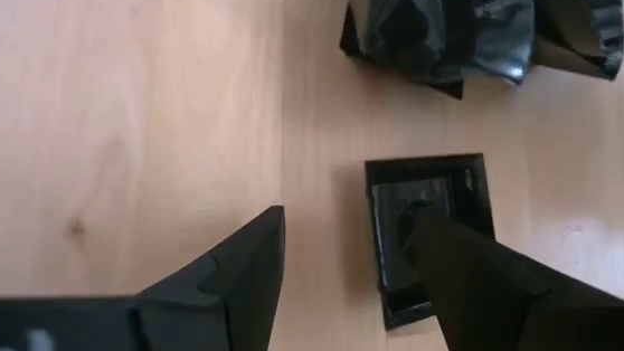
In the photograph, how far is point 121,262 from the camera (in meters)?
0.12

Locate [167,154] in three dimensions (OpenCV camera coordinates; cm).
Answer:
(-4.8, -0.7, 12.3)

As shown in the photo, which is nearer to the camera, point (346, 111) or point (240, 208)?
point (240, 208)

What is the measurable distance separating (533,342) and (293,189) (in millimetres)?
94

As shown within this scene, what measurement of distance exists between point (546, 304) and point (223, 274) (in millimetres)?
54

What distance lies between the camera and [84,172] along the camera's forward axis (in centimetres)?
11.3

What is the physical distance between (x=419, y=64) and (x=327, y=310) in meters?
0.10

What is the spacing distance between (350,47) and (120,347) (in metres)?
0.14

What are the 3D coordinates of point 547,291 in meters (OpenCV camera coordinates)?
(0.039, 0.019, 0.059)

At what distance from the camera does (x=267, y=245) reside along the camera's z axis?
80 millimetres

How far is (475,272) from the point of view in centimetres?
7.6

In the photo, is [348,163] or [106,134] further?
[348,163]

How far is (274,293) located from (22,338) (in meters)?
0.06

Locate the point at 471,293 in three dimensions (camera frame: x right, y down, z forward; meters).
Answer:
(0.034, 0.025, 0.078)

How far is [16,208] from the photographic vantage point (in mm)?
106

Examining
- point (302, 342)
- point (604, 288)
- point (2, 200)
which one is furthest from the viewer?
point (604, 288)

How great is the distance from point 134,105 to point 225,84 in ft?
0.10

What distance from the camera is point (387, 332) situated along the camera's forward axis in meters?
0.15

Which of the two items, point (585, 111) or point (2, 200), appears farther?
point (585, 111)

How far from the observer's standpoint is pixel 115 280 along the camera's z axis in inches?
4.48

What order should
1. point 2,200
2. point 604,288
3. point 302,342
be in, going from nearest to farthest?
point 2,200, point 302,342, point 604,288

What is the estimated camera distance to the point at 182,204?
0.404 ft

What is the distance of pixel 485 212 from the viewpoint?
0.15 m
